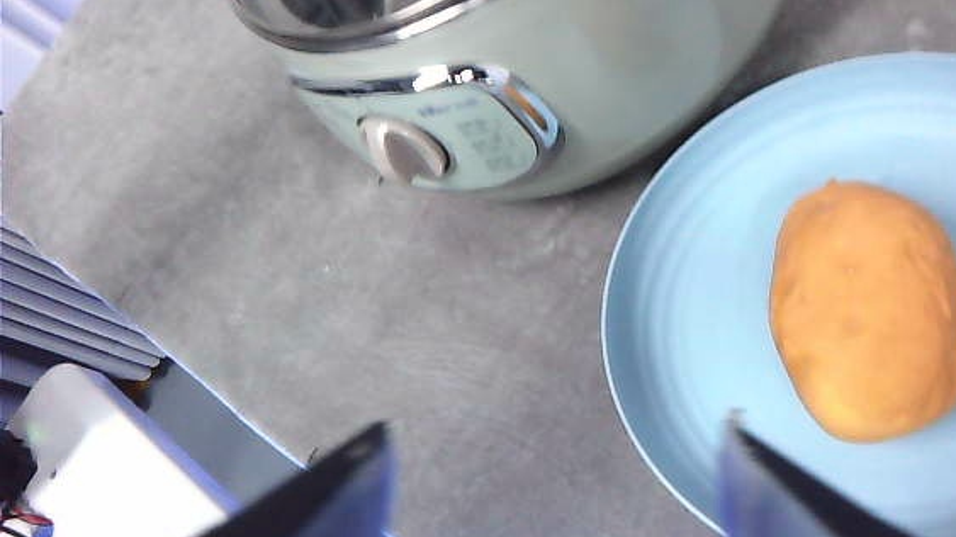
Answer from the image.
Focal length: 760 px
To fit around the knob, the fingers should spread 3.7 centimeters.
The potato sits 23.9 centimeters from the camera.
The direct distance between the knob near [404, 152] and the potato near [870, 286] works out to 18.5 centimeters.
